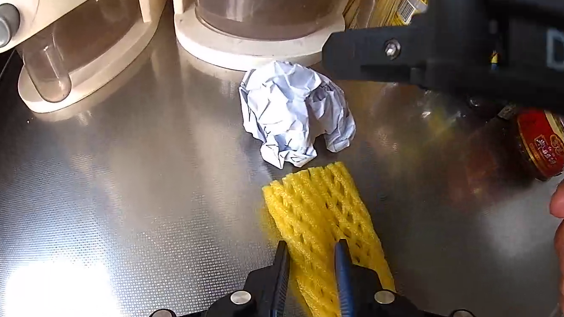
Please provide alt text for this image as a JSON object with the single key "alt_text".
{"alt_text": "A gripper above a metallic work surface holding assorted household items, viewed from a camera mounted near the gripper."}
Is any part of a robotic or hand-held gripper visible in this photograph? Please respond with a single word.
Yes
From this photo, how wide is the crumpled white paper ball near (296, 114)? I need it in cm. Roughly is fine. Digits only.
5
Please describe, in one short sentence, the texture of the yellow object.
The yellow object has a net-like, foamy texture with a raised lattice pattern.
